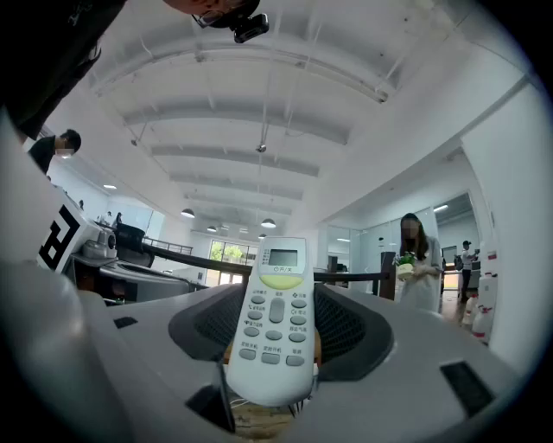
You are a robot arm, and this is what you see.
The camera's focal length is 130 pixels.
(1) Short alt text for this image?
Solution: Fisheye gripper view of an indoor workspace
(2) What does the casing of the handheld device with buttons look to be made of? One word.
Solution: Plastic
(3) Distance of the spot at pixel 295,195 from the lens? Reply in plain English.
Solution: The spot at pixel 295,195 sits 4.87 meters from the camera.
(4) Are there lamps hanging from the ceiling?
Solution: Yes, several lamps hang from the ceiling toward the back of the room.
